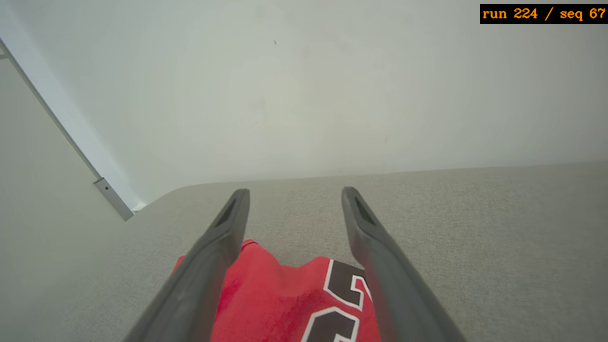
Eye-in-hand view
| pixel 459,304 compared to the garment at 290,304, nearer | garment at 290,304 |
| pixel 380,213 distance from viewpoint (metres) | 0.297 |
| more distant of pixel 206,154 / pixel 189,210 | pixel 206,154 |
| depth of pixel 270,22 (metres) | 0.468 |
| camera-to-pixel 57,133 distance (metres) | 0.920 |
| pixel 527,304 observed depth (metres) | 0.159 |
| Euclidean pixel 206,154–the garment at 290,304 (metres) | 0.700 |
